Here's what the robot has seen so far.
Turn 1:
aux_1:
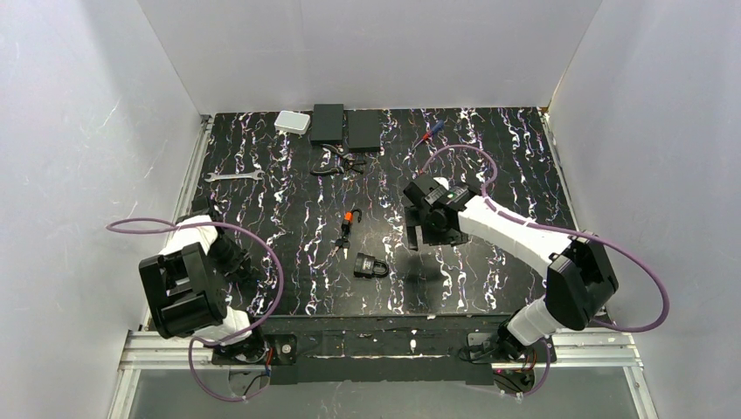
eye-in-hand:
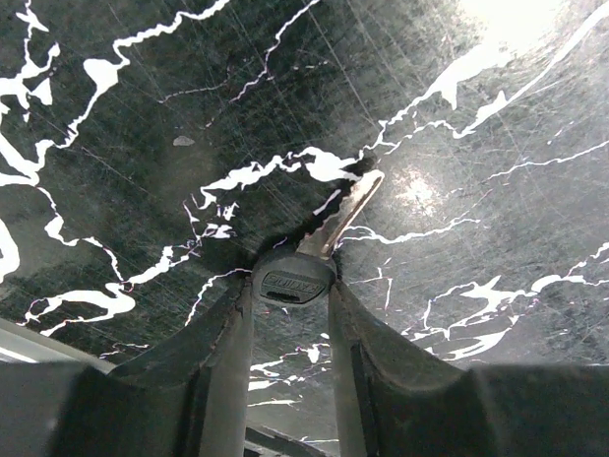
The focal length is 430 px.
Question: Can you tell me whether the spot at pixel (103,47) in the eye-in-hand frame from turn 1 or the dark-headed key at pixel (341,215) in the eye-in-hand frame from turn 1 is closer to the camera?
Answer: spot at pixel (103,47) in the eye-in-hand frame from turn 1

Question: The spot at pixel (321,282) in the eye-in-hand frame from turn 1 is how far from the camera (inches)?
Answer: 5.4

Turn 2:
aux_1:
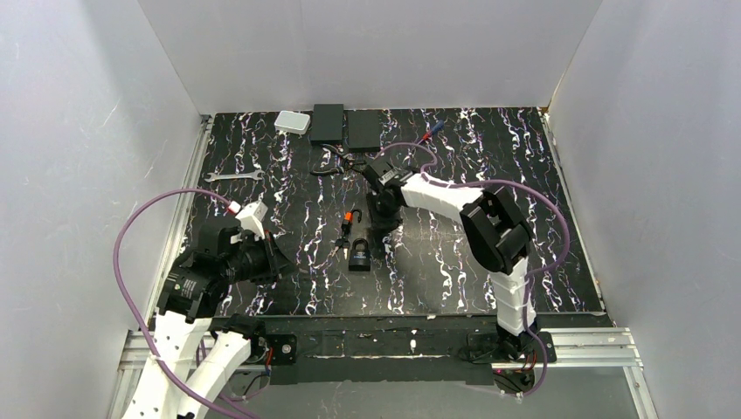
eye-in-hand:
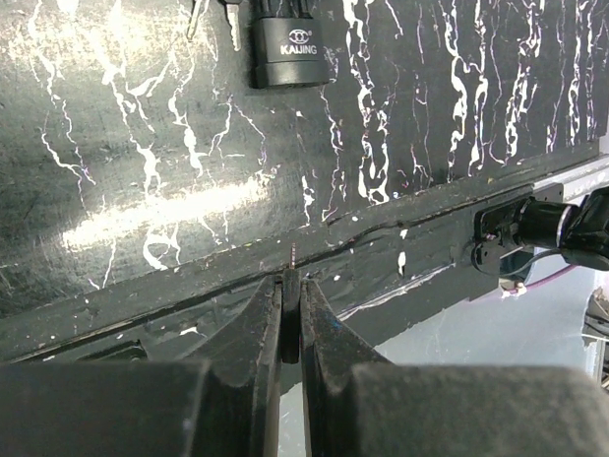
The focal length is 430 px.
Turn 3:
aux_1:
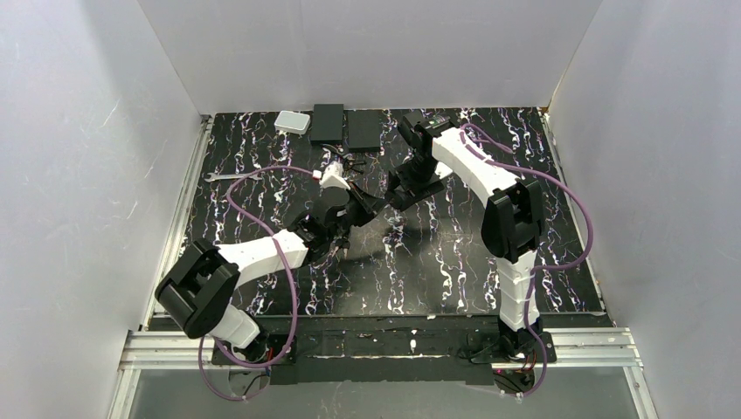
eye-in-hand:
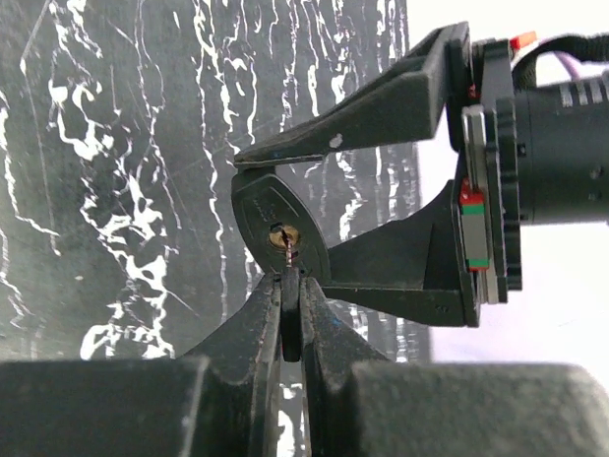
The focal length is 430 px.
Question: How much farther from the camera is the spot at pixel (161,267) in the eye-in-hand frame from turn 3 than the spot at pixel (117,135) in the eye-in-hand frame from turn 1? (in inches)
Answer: 6.5

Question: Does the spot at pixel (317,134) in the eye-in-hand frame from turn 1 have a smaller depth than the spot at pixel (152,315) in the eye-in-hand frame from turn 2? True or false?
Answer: True.

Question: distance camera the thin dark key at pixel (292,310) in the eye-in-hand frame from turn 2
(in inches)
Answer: 4.5

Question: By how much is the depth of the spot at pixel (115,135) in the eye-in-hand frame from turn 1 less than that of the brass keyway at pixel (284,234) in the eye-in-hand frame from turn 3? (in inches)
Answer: 2.7

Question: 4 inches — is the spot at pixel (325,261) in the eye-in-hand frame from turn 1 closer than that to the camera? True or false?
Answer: False.

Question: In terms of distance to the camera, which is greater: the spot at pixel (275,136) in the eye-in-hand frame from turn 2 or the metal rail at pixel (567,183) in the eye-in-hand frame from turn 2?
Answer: metal rail at pixel (567,183) in the eye-in-hand frame from turn 2

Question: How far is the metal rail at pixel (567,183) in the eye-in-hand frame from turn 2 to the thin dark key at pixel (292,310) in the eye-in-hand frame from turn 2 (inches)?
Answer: 26.4

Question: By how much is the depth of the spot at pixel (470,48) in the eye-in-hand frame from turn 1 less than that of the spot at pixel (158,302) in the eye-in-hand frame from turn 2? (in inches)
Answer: 9.1

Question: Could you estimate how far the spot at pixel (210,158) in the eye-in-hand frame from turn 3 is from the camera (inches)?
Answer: 12.2

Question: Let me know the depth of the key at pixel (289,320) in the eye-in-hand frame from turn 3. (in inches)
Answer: 4.5

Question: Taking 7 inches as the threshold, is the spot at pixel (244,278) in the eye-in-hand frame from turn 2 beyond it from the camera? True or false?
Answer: True.

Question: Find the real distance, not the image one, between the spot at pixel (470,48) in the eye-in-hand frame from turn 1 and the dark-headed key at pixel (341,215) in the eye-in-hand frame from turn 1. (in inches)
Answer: 2.1

